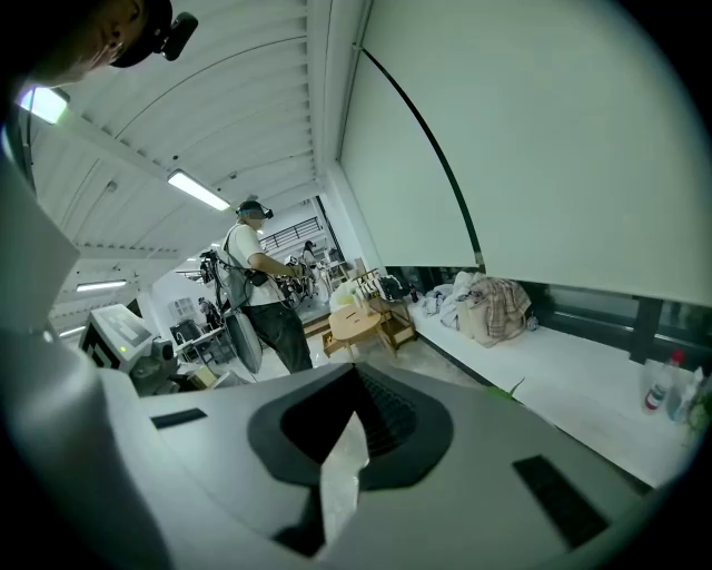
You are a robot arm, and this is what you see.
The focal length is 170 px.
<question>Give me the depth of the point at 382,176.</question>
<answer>137 cm</answer>
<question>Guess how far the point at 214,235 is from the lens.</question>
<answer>299 cm</answer>
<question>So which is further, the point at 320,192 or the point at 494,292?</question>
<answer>The point at 320,192</answer>
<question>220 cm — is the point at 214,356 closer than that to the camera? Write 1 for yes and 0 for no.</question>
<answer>0</answer>
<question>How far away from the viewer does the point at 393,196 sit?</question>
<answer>136 cm</answer>
